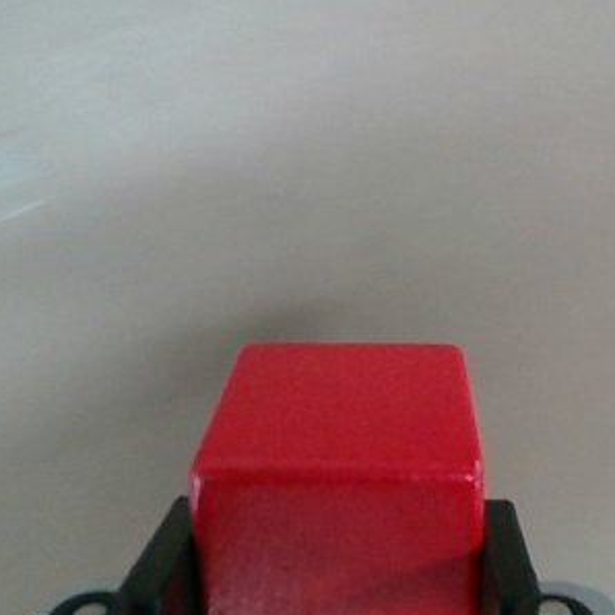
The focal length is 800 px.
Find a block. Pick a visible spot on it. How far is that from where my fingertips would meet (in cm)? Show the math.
Where the fingertips would meet: pixel (342, 540), depth ≈ 16.4 cm
Block: pixel (337, 465), depth ≈ 13.7 cm
Ahead = object depth - fingertip depth = 13.7 - 16.4 = -2.7 cm
Right of the fingertips ≈ 0.1 cm
Down from the fingertips ≈ -2.3 cm
Total distance = √(ahead² + right² + down²) = √((-2.7)² + 0.1² + (-2.3)²) = 3.5 cm
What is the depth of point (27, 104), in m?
0.322
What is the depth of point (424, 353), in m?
0.180
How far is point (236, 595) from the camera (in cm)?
14.1
